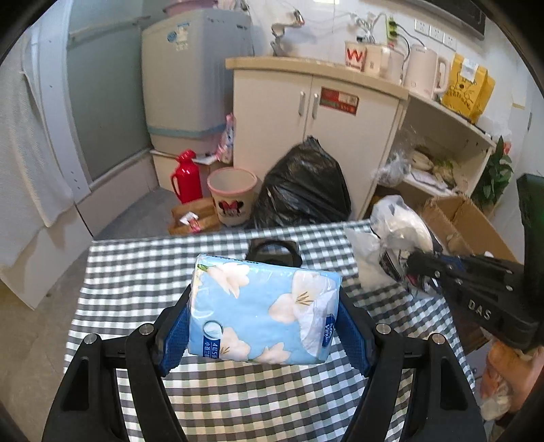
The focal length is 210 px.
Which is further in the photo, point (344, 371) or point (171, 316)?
point (344, 371)

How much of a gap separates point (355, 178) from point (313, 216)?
0.849 ft

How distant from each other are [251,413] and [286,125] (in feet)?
3.00

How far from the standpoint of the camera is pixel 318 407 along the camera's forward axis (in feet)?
0.53

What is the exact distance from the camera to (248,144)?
0.94m

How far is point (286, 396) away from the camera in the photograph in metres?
0.17

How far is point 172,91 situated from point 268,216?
0.77 metres

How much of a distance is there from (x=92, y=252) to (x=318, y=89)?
84.8 centimetres

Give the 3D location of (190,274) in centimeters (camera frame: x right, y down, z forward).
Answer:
(-10.1, 5.7, 27.1)

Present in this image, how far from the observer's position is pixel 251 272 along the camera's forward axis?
9.3 centimetres

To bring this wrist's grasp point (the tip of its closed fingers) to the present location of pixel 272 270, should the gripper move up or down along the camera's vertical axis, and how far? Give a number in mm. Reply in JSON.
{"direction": "up", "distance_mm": 18}

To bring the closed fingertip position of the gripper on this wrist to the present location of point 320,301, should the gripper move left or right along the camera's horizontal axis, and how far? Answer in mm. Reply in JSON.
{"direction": "right", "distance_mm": 27}

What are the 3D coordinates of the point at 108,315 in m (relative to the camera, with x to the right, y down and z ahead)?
(-0.212, 0.111, 0.211)

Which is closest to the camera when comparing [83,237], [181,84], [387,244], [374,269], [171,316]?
[171,316]

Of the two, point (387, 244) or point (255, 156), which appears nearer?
point (387, 244)

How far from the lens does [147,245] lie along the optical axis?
0.956 feet

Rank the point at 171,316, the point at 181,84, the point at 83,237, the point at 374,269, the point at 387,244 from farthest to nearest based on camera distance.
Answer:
the point at 83,237
the point at 181,84
the point at 374,269
the point at 387,244
the point at 171,316

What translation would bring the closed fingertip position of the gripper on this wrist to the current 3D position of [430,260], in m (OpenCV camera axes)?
(0.147, -0.011, 0.011)

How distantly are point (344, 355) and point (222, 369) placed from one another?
14.0 centimetres

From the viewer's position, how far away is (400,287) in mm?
268

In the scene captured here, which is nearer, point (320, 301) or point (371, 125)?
point (320, 301)

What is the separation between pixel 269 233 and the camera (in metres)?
0.34

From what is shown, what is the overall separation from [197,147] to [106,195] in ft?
2.01

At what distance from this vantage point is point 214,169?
3.432 ft

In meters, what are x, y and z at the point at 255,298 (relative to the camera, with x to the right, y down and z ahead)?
(-0.004, 0.029, 0.091)

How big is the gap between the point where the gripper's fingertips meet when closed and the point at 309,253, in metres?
0.20

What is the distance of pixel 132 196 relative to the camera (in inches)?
44.79
